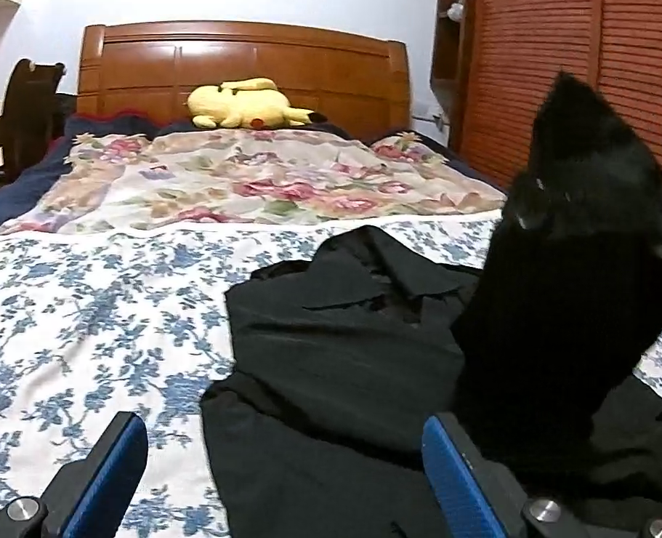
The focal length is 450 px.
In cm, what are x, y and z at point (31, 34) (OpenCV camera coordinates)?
(-124.5, -105.9, 143.1)

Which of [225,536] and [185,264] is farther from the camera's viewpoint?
[185,264]

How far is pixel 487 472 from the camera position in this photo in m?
0.08

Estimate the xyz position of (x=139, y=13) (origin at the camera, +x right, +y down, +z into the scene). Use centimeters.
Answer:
(-76.9, -110.7, 156.0)

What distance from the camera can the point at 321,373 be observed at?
358mm

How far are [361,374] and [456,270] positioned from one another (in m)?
0.27

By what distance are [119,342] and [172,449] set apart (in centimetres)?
15.4

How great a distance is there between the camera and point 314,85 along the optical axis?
1.78m

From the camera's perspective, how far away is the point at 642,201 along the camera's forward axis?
0.18m

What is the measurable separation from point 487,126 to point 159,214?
124.7cm

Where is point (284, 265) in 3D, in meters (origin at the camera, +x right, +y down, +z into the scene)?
(-0.057, -0.004, 0.551)

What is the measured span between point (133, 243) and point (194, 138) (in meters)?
0.94

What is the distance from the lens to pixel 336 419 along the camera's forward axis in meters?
0.31

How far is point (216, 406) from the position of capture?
0.30 meters

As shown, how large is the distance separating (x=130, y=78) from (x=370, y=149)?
1.01 metres

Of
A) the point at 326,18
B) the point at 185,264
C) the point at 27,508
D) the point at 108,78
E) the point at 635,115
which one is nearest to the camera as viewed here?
the point at 27,508

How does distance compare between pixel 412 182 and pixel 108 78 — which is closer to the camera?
pixel 412 182

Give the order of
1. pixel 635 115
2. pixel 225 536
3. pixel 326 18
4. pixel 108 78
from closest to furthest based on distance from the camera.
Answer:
pixel 225 536, pixel 635 115, pixel 108 78, pixel 326 18

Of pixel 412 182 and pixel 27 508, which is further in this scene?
pixel 412 182

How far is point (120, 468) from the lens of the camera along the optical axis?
0.261 ft

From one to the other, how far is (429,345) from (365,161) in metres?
1.10

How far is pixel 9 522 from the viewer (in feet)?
0.17

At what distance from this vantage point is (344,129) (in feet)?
6.05
